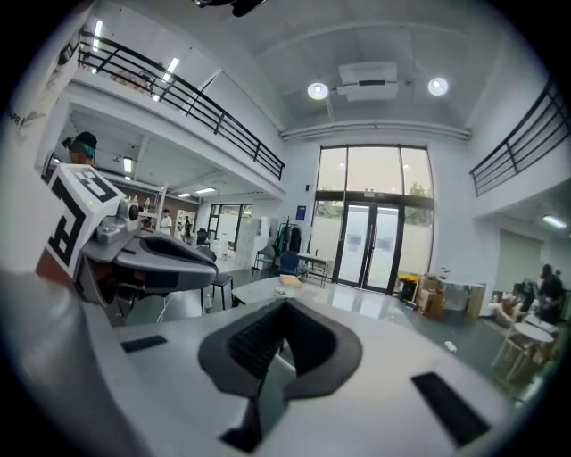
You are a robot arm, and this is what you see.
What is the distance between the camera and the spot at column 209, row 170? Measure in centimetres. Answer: Around 316.5 cm
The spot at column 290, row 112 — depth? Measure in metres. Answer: Around 3.987 m
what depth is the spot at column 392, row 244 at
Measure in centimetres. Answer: Around 315.4 cm
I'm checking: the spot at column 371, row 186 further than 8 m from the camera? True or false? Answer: False
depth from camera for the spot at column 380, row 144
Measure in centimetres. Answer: Around 335.1 cm
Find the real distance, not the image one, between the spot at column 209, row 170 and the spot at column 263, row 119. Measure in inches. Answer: Around 91.8 in
